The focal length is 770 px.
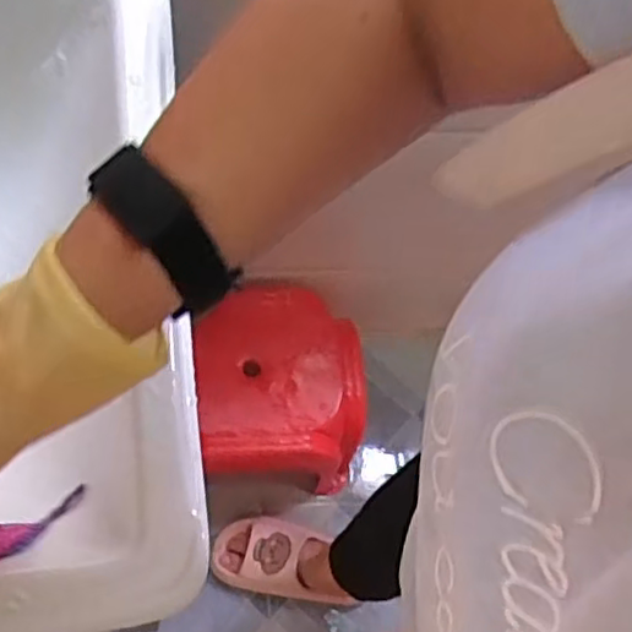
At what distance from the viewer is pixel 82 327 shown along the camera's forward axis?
0.921 feet

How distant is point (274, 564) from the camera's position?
1153mm

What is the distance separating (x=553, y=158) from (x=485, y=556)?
0.393ft

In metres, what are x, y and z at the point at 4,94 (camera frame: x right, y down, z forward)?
(-0.215, -0.149, 0.533)

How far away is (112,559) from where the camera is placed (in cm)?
37.0

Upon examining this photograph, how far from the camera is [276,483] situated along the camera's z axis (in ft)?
4.269

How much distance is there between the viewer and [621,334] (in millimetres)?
192

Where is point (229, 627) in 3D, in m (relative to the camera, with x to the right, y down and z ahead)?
(-0.138, 0.511, 1.192)

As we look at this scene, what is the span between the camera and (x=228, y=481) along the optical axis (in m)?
1.290

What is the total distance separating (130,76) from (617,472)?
0.445 m

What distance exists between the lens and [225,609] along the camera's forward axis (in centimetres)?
119.5

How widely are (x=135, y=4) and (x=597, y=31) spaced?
0.376m

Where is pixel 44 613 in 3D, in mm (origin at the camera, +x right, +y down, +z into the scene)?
(-132, 145, 344)

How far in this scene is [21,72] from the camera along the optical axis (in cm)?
53.3

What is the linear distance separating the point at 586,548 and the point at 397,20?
177 millimetres

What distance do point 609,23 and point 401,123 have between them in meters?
0.094

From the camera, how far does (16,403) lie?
280 millimetres
